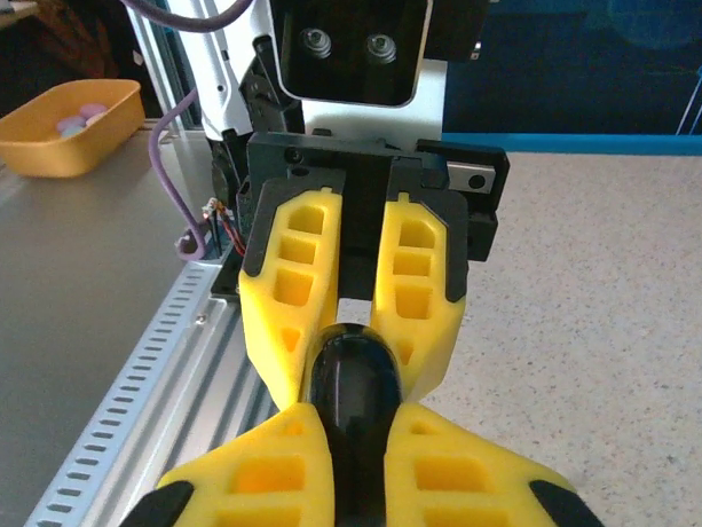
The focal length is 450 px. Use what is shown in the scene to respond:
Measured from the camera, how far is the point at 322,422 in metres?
0.085

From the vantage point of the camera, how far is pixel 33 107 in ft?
2.428

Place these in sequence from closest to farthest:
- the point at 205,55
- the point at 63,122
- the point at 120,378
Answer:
the point at 205,55 < the point at 120,378 < the point at 63,122

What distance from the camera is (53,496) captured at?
32.4 centimetres

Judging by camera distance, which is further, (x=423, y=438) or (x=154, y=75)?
(x=154, y=75)

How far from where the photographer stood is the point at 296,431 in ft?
0.263

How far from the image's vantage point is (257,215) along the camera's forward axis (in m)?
0.137

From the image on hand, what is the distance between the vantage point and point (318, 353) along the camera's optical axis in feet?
0.328

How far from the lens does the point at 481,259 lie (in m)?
0.181

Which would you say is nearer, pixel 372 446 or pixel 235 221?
pixel 372 446

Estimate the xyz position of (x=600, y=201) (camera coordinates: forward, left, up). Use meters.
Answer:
(0.560, -0.314, 0.079)

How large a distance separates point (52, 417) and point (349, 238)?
355 mm

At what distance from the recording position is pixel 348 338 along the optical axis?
0.097 metres

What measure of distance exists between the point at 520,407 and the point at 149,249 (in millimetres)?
441

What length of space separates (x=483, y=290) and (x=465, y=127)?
0.381 metres

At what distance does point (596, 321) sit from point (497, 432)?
0.519 ft

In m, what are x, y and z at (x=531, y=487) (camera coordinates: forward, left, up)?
(0.060, -0.025, -0.030)

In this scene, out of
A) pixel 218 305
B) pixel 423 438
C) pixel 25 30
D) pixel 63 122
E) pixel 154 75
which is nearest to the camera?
pixel 423 438

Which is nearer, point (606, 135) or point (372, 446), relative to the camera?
point (372, 446)

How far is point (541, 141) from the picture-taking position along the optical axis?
71.1cm

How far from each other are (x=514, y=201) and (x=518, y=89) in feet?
0.740

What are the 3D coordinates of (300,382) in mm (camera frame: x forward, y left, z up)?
(111, 13, -29)

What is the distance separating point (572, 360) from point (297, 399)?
0.348 m
